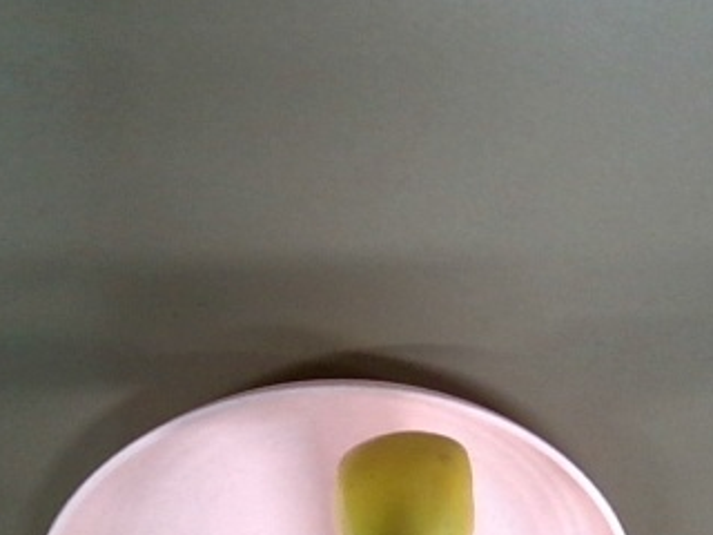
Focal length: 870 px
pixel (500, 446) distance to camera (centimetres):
26.3
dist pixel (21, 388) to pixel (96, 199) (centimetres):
6.8
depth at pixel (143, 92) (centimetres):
23.6
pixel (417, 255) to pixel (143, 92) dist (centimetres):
8.6
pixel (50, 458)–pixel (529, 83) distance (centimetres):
18.8
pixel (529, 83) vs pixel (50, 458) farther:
pixel (50, 458)
